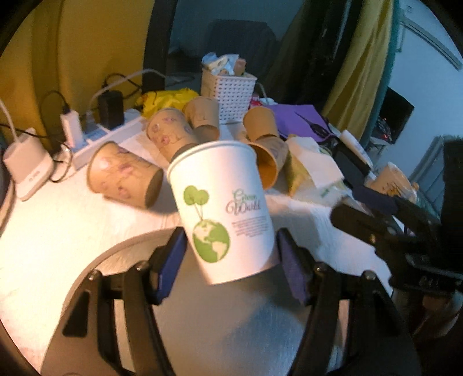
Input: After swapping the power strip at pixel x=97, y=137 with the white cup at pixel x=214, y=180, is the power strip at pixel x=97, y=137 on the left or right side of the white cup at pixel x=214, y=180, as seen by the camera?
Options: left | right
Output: right
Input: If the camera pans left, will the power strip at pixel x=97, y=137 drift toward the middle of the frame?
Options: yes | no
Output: yes
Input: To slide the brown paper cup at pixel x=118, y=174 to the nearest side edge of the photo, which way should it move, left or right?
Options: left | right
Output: left
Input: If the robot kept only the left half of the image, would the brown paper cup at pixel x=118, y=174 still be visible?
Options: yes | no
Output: yes
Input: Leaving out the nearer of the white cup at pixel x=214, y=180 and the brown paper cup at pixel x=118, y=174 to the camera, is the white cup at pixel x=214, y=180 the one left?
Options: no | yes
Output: no
